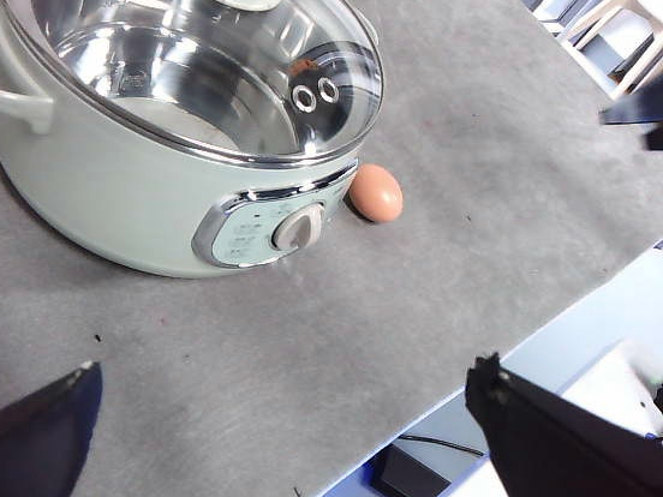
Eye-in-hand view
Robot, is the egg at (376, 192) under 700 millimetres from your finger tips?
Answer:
yes
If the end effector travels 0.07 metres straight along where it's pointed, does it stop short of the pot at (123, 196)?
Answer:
yes
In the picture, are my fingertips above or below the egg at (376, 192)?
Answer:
The fingertips appear below the egg at (376, 192) in the picture.
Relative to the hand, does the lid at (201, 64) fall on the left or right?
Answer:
For the lid at (201, 64), it's left.
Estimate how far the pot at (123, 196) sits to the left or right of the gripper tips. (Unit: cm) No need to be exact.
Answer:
Approximately 9 centimetres left.
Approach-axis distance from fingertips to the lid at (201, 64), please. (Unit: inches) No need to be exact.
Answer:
That'd be 14 inches.
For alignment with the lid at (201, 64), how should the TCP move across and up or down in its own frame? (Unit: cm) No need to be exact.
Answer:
It's 7 centimetres left and 7 centimetres up.
